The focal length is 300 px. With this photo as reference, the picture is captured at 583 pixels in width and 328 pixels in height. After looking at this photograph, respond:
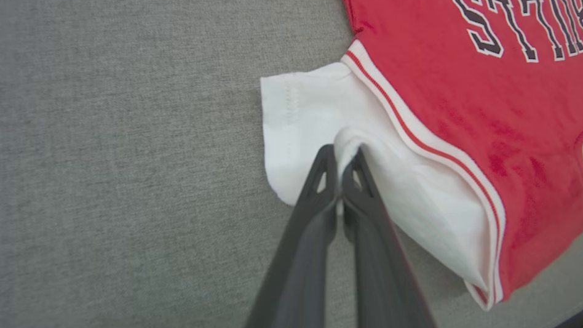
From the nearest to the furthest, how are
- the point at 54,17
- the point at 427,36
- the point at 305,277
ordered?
the point at 305,277, the point at 54,17, the point at 427,36

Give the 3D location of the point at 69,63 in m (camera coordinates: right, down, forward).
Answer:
(-0.106, -0.048, 0.150)

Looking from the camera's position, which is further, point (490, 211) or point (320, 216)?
point (490, 211)

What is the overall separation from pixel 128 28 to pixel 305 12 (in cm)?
9.6

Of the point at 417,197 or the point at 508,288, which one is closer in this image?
the point at 417,197

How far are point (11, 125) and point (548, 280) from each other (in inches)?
11.88

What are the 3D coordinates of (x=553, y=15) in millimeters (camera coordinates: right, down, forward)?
(212, -120, 205)

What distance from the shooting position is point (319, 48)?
17.0 cm

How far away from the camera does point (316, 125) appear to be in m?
0.154

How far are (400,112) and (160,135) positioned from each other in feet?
0.407

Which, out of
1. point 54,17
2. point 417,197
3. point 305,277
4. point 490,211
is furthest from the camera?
point 54,17

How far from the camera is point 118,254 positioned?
14.1cm

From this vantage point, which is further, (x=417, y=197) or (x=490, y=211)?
(x=490, y=211)

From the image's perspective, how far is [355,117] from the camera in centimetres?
15.7

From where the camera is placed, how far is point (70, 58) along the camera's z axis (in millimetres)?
151

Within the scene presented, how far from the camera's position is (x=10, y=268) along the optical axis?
0.134 meters

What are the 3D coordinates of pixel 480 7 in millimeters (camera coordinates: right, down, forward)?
(137, -113, 192)

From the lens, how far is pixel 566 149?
0.167 m

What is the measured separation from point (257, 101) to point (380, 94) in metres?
0.068

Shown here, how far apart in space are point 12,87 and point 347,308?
7.45 inches

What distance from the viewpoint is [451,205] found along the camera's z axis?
13.7 cm

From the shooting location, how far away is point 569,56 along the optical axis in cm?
20.0

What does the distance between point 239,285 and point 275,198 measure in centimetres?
4.2
